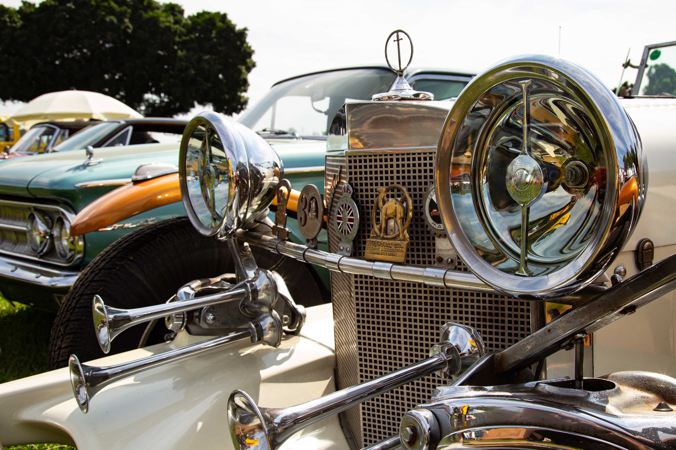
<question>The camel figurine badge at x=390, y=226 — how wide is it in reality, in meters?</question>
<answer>0.058 m</answer>
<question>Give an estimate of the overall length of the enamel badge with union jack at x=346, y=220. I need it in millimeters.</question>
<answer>120 mm</answer>
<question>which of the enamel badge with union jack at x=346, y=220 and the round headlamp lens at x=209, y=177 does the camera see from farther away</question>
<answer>The round headlamp lens</answer>
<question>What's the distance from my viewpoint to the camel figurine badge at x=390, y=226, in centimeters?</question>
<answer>115.9 cm</answer>
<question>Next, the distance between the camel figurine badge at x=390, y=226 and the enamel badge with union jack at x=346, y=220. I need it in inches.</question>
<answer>3.8 in</answer>
